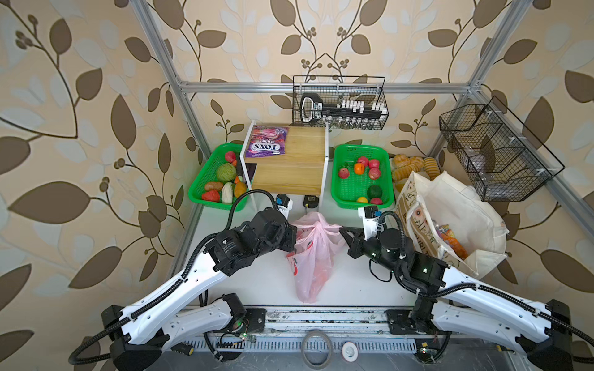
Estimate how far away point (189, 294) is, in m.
0.421
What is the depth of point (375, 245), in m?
0.606
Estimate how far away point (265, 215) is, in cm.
48.9
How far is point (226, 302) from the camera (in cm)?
65.3
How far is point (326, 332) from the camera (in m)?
0.747
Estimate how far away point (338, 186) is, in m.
1.112
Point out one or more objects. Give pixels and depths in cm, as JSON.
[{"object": "green cabbage", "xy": [226, 172], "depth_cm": 105.8}, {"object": "grey tape roll", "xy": [317, 347], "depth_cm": 70.9}, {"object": "green avocado", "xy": [373, 191], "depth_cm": 102.8}, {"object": "red strawberry", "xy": [209, 195], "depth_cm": 99.9}, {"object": "red apple", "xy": [343, 173], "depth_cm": 111.0}]
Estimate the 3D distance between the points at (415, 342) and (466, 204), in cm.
47.1
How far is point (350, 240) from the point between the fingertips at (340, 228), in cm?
5.0
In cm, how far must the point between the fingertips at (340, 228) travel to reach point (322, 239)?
7.0
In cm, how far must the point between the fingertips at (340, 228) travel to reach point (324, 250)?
8.4
